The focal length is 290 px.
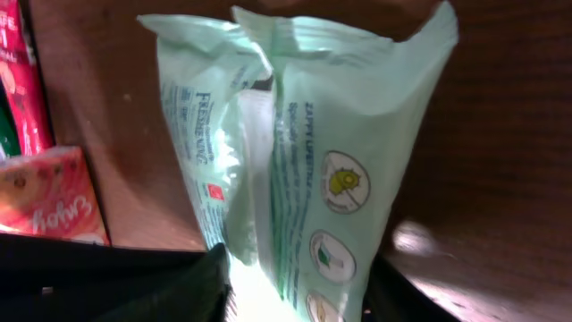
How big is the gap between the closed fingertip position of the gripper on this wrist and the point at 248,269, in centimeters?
1.2

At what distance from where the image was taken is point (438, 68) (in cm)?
6.7

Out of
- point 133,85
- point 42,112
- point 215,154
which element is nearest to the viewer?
point 215,154

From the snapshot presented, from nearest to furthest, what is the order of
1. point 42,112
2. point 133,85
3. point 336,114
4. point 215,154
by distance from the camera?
1. point 336,114
2. point 215,154
3. point 133,85
4. point 42,112

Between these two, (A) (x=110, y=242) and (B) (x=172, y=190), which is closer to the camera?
(B) (x=172, y=190)

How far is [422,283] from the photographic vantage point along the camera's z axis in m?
0.088

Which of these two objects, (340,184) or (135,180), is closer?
(340,184)

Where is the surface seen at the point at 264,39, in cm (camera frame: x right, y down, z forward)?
(-0.5, -3.1, 7.4)

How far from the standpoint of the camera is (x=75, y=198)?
0.552ft

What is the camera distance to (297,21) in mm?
70

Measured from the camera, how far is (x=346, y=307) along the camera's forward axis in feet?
0.260

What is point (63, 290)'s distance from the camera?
8.0 cm

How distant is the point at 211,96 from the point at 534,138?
0.256 ft

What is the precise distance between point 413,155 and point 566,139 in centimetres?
3.0

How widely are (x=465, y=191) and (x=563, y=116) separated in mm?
25

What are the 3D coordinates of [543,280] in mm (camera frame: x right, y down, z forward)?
(65, 30, 71)

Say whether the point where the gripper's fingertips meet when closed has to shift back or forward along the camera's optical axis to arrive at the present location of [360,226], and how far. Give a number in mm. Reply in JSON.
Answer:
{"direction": "back", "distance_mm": 27}

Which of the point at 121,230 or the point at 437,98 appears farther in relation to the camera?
the point at 121,230

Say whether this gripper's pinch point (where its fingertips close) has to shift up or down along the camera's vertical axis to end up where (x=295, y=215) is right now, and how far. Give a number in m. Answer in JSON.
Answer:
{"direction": "up", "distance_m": 0.020}

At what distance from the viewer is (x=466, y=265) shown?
8.0 cm

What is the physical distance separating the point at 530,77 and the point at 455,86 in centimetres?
1.4

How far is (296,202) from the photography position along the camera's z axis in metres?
0.075

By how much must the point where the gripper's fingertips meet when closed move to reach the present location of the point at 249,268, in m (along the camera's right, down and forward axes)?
(-0.011, 0.001, 0.001)

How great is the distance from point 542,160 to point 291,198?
58 mm

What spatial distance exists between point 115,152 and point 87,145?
2.9 centimetres

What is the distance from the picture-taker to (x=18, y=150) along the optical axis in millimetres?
208

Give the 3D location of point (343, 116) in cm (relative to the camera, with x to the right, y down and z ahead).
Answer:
(1.3, -0.9, 6.2)
